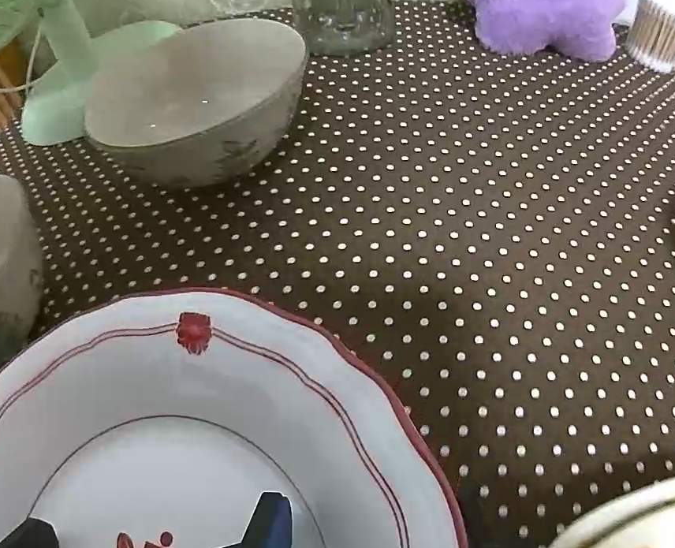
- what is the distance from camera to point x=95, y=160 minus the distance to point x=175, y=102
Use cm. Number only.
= 4.3
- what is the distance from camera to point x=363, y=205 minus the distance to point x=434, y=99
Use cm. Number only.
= -5.3
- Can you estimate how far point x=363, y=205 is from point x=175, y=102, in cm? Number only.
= 13.5
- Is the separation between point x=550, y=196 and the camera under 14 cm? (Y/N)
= N.
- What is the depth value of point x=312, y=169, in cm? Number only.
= 28.3
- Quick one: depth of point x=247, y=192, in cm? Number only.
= 27.8
